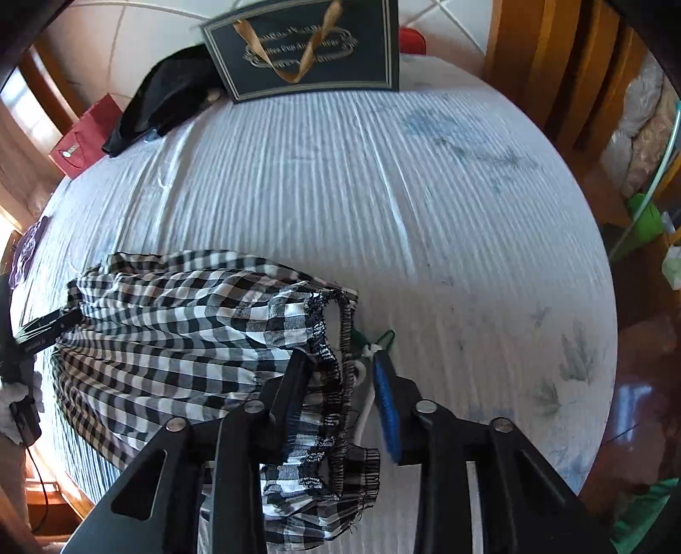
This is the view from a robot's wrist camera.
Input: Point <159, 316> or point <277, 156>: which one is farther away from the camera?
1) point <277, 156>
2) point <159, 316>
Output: 1)
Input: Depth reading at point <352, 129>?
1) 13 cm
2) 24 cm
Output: 2)
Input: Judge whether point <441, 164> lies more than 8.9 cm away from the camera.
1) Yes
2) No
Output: 1)
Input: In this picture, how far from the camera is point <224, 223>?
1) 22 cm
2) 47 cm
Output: 1)
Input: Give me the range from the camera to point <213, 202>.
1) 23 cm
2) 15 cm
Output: 1)
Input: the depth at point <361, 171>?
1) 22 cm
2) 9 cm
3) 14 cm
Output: 1)
